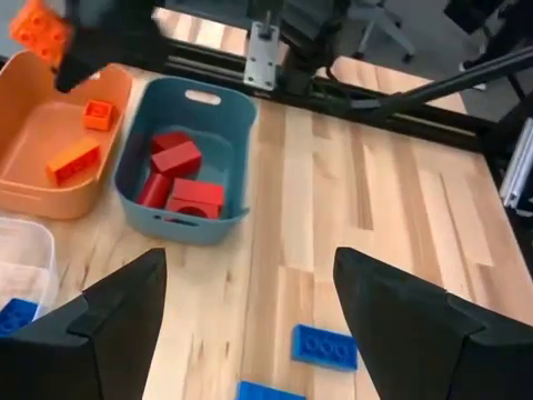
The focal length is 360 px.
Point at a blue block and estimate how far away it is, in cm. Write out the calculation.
Pixel: (322, 348)
Edges: (321, 366), (329, 331)
Size in the image = √((329 - 321)² + (366 - 331)²) = 36 px
Real size ≈ 3.5 cm
Distance = focal length × real size / size in the image = 360 × 3.5 / 36 = 35.0 cm
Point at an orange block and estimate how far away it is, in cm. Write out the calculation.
Pixel: (78, 156)
Edges: (48, 175), (99, 145)
Size in the image = √((99 - 48)² + (175 - 145)²) = 59 px
Real size ≈ 7.0 cm
Distance = focal length × real size / size in the image = 360 × 7.0 / 59 = 42.7 cm
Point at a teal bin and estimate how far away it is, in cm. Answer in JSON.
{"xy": [217, 121], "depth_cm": 50.3}
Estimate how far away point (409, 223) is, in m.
0.51
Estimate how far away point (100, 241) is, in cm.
40.5
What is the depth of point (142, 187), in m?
0.45
